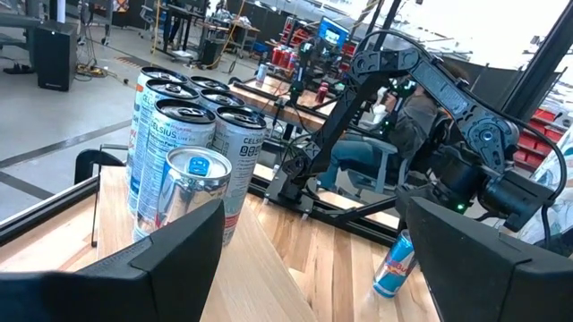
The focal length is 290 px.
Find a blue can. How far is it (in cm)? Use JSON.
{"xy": [393, 263], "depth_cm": 55.6}
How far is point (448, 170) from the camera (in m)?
0.481
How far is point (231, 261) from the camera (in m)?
0.336
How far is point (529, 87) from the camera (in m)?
0.570
